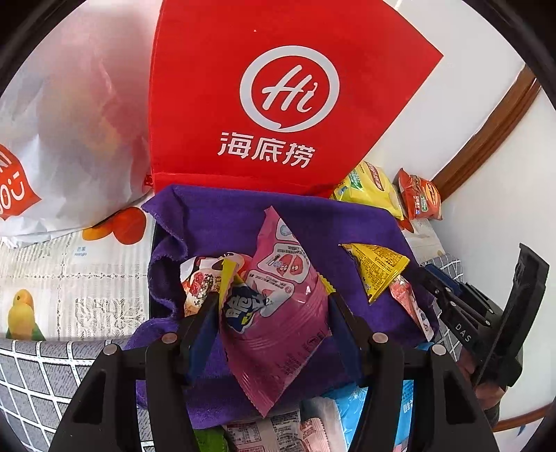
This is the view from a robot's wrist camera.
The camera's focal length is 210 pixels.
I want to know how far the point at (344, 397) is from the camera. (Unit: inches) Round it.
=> 5 in
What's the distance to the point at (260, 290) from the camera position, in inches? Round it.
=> 4 in
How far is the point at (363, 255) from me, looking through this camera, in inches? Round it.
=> 9 in
